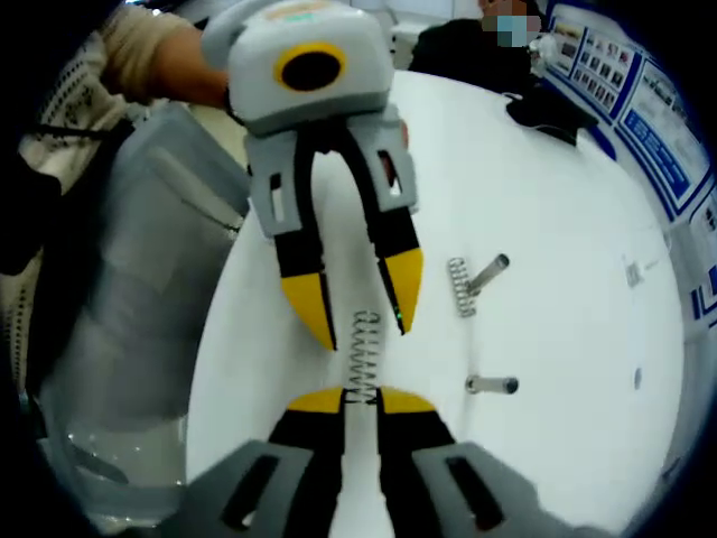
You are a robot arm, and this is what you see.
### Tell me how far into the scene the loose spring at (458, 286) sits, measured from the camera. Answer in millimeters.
198

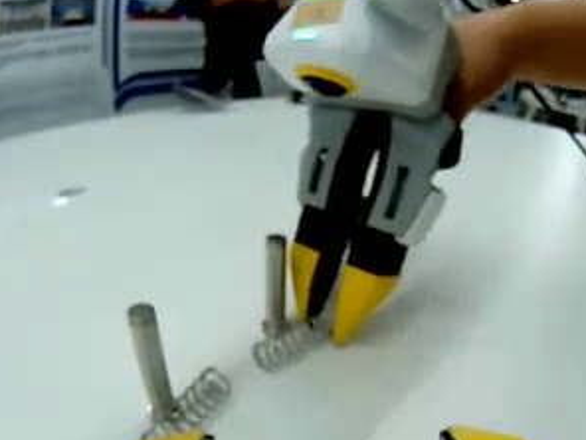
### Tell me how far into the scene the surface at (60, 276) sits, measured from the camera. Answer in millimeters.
277

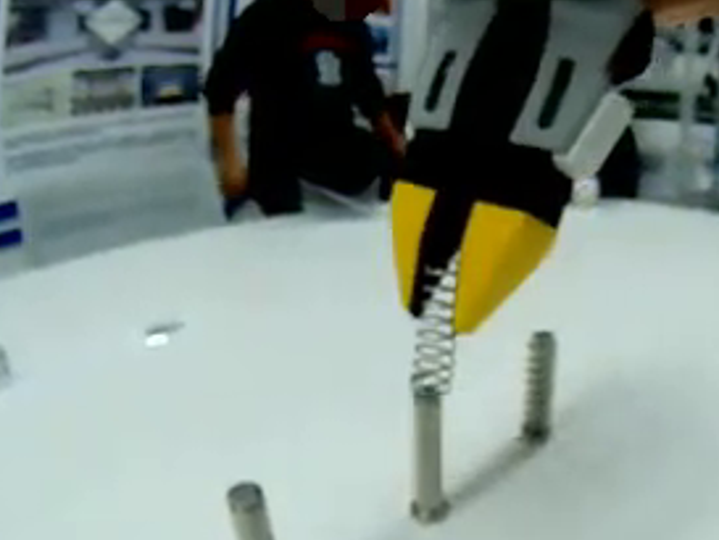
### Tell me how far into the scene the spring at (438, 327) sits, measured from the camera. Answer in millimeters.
196

